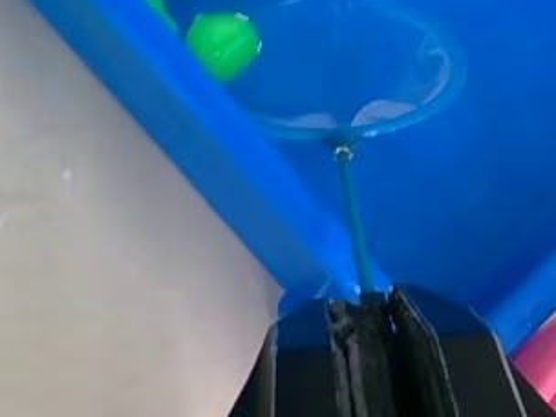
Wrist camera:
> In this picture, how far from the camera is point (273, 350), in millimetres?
Approximately 74 mm
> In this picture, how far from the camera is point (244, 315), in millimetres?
Approximately 212 mm
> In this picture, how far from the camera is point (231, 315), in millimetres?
Approximately 212 mm
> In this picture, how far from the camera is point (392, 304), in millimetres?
Approximately 86 mm
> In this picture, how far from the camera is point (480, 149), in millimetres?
Approximately 236 mm
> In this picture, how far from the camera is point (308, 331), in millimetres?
Approximately 77 mm
